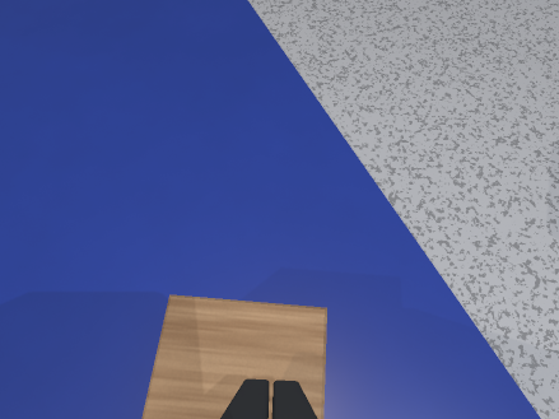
<question>In this picture, how far from the camera is the block near (217, 368)?</question>
<answer>It's roughly 116 millimetres from the lens.</answer>
<question>Next: depth of the surface at (310, 203) minus depth of the surface at (455, 344).</question>
<answer>About 40 millimetres further away.</answer>
<question>Is it the case that the surface at (110, 255) lies farther from the camera than the surface at (446, 126)? Yes or no?</question>
<answer>no</answer>
<question>Let me know the depth of the surface at (49, 312).</question>
<answer>Looks like 180 millimetres.</answer>
